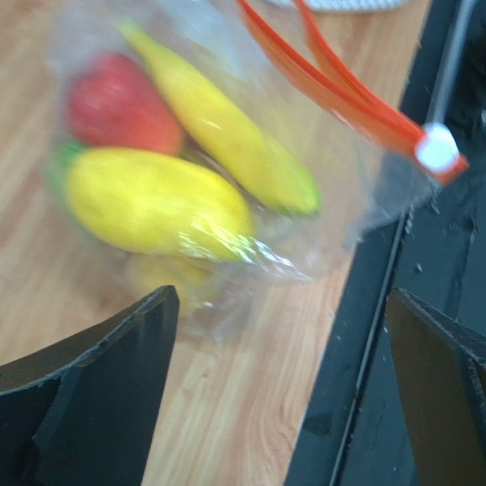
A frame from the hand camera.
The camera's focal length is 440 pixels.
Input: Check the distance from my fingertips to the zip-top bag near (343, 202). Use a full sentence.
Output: Right now, the zip-top bag near (343, 202) is 26 cm from the gripper tips.
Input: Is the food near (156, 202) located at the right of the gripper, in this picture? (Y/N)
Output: N
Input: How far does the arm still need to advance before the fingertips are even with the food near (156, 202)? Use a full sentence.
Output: In the gripper's forward direction, the gap from the tips to the food near (156, 202) measures 10 cm.
